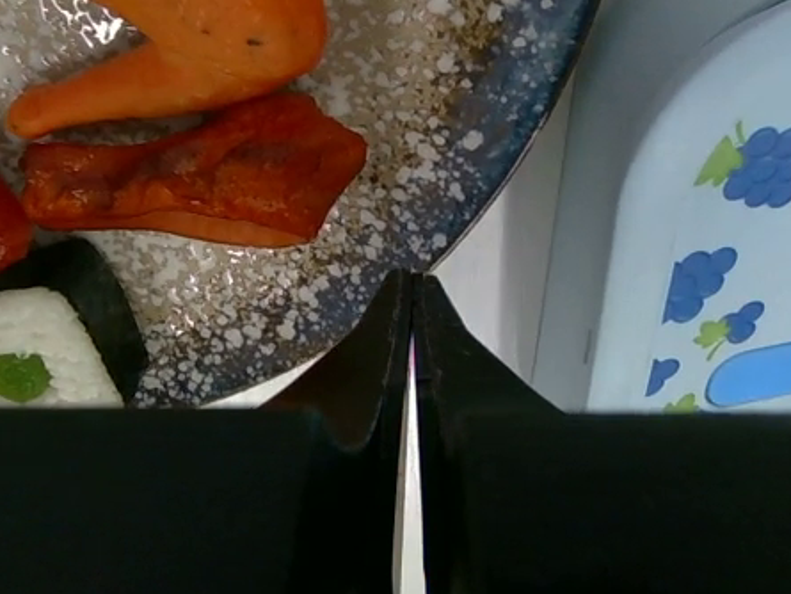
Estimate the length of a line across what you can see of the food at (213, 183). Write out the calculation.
True size ≈ 7.1 cm
Endpoints: (36, 221), (365, 152)
Apparent size = √((365 − 36)² + (221 − 152)²) = 336 px
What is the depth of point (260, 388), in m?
0.21
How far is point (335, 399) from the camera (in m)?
0.08
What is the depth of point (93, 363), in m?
0.16
